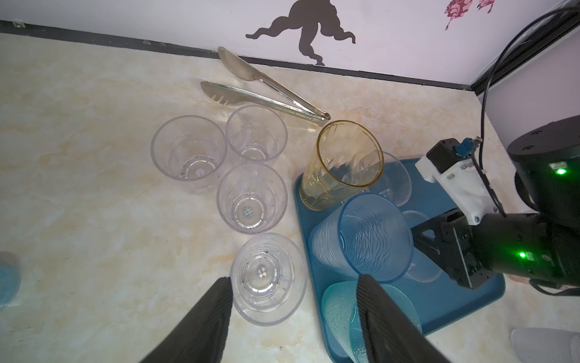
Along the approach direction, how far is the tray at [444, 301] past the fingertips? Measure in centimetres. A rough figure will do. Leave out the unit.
15
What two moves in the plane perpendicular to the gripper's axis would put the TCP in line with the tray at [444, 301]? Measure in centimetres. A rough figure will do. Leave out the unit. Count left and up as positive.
[-26, -25]
